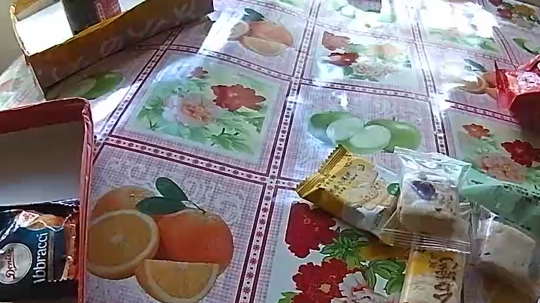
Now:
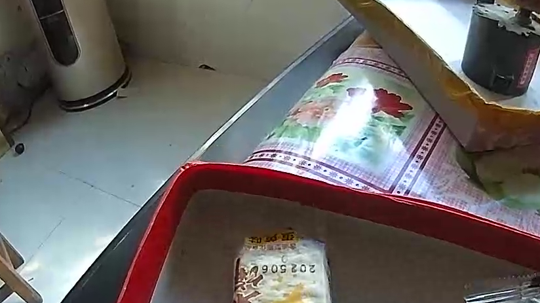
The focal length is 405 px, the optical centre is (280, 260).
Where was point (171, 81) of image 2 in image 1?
hidden
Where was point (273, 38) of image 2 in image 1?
hidden
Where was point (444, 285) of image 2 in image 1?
out of view
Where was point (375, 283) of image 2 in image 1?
out of view
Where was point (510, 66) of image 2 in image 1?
[89, 19]
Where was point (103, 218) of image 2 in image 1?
out of view
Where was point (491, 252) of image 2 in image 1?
out of view
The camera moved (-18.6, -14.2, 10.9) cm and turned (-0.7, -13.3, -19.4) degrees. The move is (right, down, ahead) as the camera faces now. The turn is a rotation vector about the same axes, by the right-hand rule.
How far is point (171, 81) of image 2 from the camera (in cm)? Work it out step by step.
Same point in image 1: hidden, so can't triangulate
Estimated depth ≈ 166.2 cm
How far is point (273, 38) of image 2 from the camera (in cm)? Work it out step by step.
Same point in image 1: hidden, so can't triangulate
Estimated depth ≈ 137.5 cm
